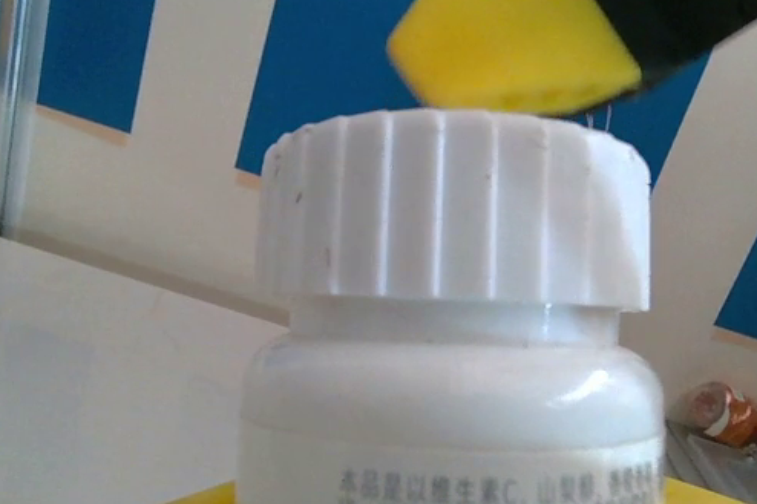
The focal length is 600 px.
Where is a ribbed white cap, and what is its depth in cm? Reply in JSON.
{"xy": [466, 206], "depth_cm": 5.0}
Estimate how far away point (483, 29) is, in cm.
13.0
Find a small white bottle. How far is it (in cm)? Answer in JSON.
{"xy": [449, 471], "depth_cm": 4.9}
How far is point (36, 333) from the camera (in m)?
0.46
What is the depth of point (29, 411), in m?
0.38
